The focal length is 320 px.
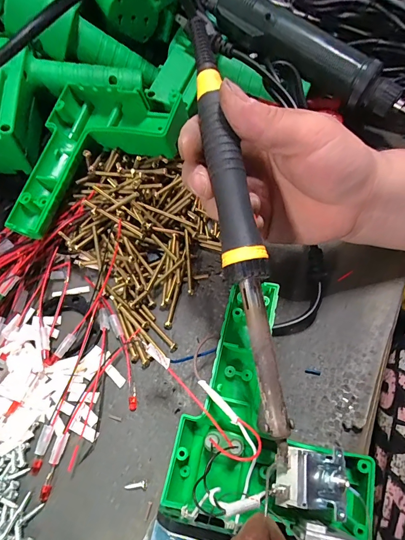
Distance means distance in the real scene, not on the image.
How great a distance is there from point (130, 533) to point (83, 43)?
424mm

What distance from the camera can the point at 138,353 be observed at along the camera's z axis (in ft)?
0.79

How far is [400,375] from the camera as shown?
0.703 ft

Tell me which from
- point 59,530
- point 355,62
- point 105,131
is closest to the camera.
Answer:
point 59,530

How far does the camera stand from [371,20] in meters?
0.41

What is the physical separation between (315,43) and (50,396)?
405mm

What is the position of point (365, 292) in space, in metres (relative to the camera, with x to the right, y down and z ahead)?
(0.137, 0.021, 0.259)

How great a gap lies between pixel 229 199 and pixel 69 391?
17.5 cm

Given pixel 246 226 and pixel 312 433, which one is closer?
pixel 246 226

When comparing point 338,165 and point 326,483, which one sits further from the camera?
point 338,165

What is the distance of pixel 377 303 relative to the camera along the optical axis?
0.832ft

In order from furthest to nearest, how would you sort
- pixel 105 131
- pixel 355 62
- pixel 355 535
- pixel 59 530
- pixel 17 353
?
pixel 355 62, pixel 105 131, pixel 17 353, pixel 59 530, pixel 355 535

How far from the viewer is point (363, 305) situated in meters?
0.25

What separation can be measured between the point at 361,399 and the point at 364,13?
44.2 cm

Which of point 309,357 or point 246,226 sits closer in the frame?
point 246,226

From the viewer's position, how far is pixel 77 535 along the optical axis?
18.2cm

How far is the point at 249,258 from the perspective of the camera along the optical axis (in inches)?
6.51

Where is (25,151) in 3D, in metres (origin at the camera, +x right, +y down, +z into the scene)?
(-0.153, -0.100, 0.308)

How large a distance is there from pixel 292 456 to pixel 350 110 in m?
0.36

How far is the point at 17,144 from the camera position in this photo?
0.982 feet

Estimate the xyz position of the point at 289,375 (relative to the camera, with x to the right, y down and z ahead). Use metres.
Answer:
(0.064, 0.080, 0.225)

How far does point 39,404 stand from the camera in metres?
0.23

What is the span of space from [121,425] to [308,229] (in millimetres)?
186
